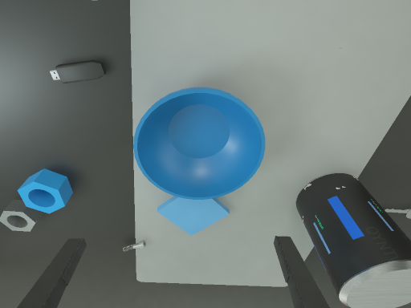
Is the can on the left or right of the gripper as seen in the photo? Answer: right
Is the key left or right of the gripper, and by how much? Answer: right by 10.1 inches
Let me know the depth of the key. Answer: approximately 11.9 inches
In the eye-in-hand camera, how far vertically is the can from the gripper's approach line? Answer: down by 2.5 inches
